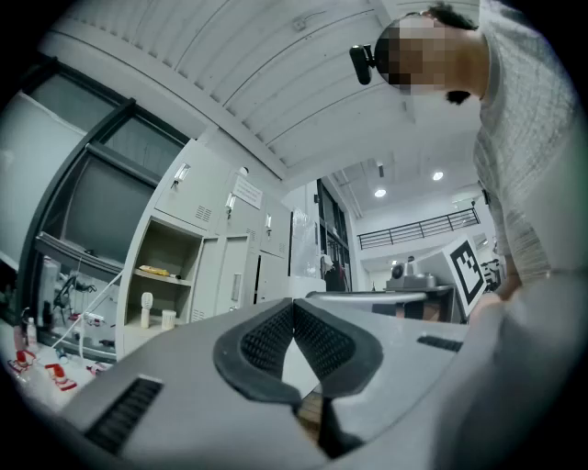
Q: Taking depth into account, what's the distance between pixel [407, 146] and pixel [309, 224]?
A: 1888 mm
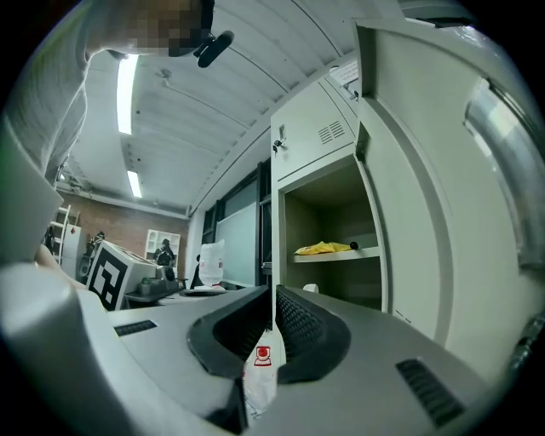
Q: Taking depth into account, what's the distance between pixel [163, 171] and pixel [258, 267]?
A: 2875 mm
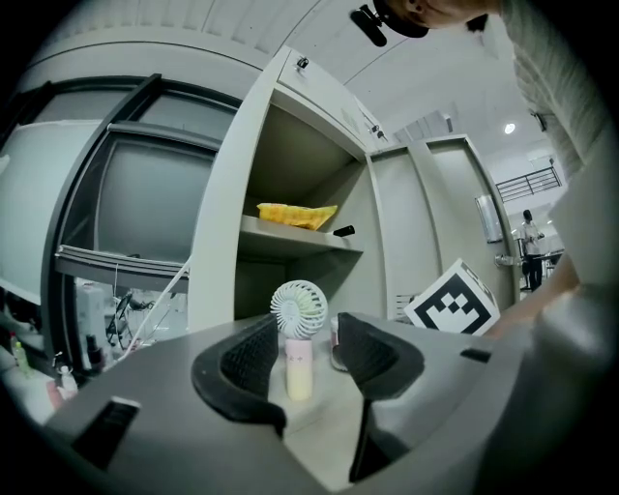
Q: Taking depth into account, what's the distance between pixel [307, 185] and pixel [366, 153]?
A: 226 mm
